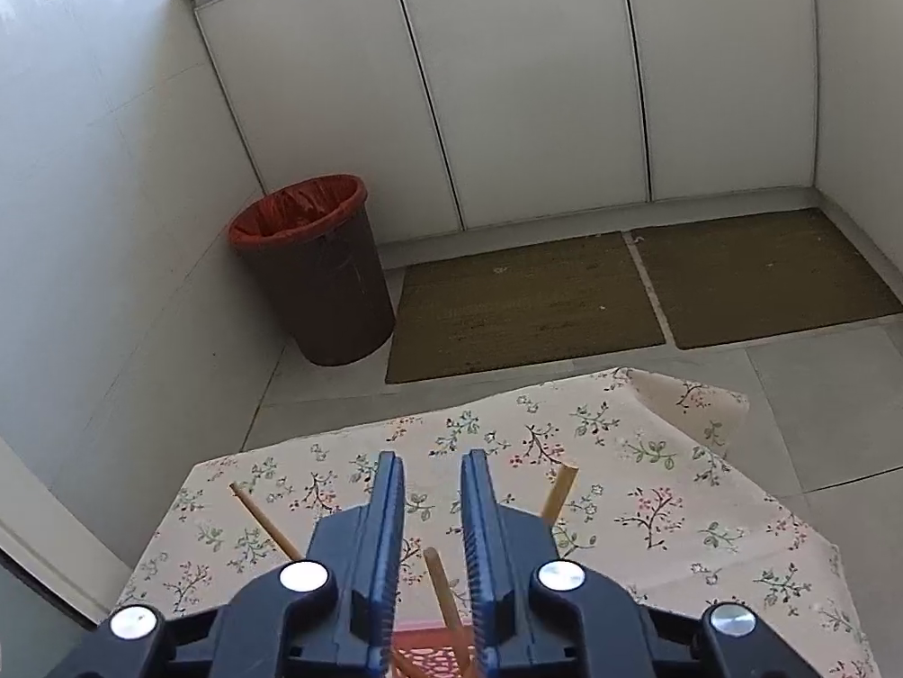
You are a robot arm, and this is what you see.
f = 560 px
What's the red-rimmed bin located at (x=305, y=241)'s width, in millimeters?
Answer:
Around 218 millimeters across.
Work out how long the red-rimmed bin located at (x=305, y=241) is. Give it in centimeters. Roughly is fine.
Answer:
My estimate is 37 centimeters.
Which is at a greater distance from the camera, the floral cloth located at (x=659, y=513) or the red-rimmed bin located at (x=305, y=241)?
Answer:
The red-rimmed bin, it's more distant.
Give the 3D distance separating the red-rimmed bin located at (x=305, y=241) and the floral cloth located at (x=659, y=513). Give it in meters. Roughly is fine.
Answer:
Somewhere around 0.68 meters.
